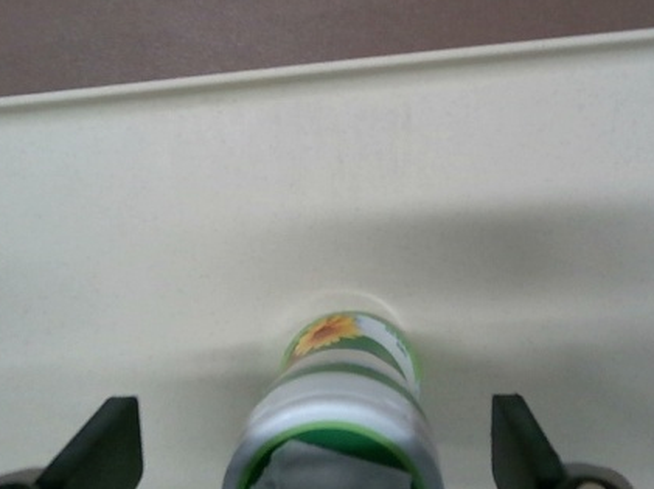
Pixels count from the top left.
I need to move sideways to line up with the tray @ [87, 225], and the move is 9 cm left.
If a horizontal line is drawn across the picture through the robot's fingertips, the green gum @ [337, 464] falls below it.
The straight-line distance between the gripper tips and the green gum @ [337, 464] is 2 cm.
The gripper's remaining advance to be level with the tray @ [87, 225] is 7 cm.
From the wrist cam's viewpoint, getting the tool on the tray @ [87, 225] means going up.
